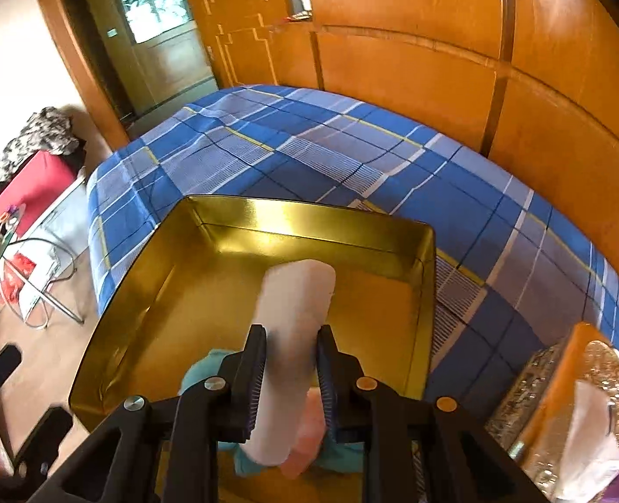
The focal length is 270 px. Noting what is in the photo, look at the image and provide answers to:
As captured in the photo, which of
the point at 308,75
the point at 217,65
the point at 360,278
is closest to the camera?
the point at 360,278

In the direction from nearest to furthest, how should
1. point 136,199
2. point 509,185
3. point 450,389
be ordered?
point 450,389
point 509,185
point 136,199

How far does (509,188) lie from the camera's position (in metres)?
0.30

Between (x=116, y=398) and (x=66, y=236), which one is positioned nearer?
(x=116, y=398)

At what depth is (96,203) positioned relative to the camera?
423 millimetres

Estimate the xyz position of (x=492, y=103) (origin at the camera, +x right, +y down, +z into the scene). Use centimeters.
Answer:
(28.1, -22.3, 28.7)

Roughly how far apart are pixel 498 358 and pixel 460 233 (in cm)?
14.1

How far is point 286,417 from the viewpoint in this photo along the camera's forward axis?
98 mm

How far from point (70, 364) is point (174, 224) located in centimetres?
118.7

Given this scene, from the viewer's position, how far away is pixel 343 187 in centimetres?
32.8

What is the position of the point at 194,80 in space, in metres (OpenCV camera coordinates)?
(-1.420, -2.219, 2.694)

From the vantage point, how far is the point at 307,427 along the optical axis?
0.15m

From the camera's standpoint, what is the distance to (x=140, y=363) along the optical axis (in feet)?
0.72

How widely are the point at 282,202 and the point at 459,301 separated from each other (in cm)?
19.7

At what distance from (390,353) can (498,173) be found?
1.040 feet

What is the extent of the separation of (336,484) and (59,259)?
1.67m

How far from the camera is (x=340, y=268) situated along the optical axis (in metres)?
0.27

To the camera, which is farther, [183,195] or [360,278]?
[183,195]

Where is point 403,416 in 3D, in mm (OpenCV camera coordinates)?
(27, 45, 61)

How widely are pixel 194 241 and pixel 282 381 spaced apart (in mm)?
257

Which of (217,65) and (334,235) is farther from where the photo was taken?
(217,65)

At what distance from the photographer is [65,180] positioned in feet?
2.83

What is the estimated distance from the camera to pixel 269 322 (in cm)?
11.4
